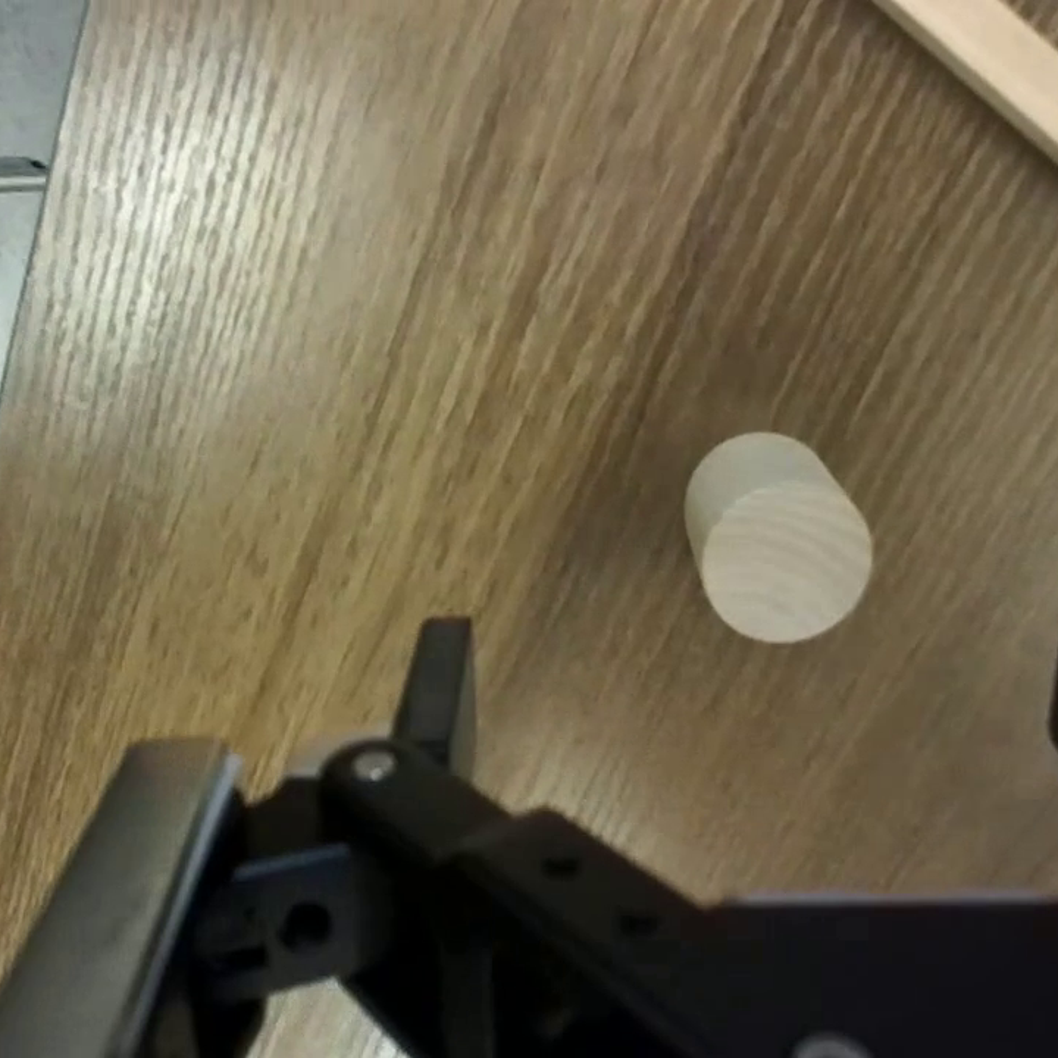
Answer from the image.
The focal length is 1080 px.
The cylindrical block located at (772, 516) width (millimeters)? 29 millimeters
Estimate the camera's range to the cylindrical block located at (772, 516). (Unit: millimeters) 185 millimeters
Need the cylindrical block located at (772, 516)'s length. (Unit: millimeters) 41 millimeters
